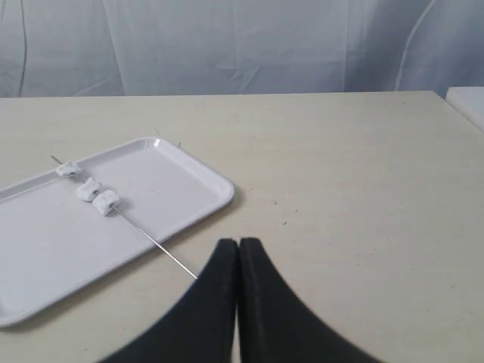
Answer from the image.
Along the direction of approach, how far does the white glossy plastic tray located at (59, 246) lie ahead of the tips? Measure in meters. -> 0.213 meters.
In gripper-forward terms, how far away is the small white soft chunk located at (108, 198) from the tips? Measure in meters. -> 0.282 meters.
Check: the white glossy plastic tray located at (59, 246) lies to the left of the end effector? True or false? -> True.
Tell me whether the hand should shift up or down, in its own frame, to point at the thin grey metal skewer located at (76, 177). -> Down.
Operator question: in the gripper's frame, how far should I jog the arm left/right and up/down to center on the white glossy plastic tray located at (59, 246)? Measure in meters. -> Left: 0.172 meters, down: 0.127 meters.
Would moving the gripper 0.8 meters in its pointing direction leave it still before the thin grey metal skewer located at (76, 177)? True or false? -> False.
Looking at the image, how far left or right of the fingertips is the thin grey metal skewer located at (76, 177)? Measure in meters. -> Left: 0.197 meters.
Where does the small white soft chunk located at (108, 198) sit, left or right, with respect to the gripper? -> Left.
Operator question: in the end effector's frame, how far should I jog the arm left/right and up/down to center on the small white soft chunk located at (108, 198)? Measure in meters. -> Left: 0.145 meters, down: 0.109 meters.
